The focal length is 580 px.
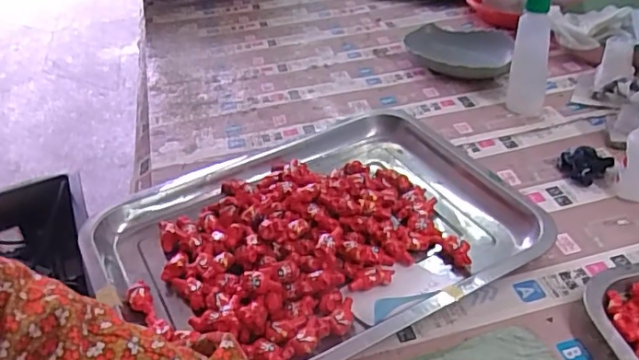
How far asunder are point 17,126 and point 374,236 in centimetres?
230.3

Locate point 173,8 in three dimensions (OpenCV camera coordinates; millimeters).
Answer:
(-266, -312, 1060)

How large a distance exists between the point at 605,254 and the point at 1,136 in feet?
7.903

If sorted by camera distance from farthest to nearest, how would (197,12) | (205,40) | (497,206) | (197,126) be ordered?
(197,12) → (205,40) → (197,126) → (497,206)

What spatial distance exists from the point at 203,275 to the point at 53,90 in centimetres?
245.0

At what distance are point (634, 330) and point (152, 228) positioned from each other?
396 mm

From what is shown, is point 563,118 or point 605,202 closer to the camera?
point 605,202

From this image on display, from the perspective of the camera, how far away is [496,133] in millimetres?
616

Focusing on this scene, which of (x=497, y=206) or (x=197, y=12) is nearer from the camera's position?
(x=497, y=206)

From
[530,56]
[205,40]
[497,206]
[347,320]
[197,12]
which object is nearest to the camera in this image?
[347,320]

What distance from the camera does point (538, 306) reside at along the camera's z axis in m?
0.438

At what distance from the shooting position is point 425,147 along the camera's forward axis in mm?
584

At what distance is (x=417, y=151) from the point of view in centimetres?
58.7

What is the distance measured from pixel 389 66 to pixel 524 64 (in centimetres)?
19.9

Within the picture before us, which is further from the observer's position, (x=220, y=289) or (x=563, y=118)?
(x=563, y=118)

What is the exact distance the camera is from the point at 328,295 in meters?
0.440

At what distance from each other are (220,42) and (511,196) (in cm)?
57.2

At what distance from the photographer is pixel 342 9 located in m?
0.989

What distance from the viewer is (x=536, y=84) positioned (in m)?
0.640

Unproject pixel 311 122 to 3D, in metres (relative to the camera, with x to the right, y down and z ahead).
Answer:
(-0.009, -0.066, 0.672)

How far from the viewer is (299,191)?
0.507 m

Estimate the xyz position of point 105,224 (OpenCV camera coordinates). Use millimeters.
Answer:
(-193, 40, 522)

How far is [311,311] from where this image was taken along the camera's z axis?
17.27 inches
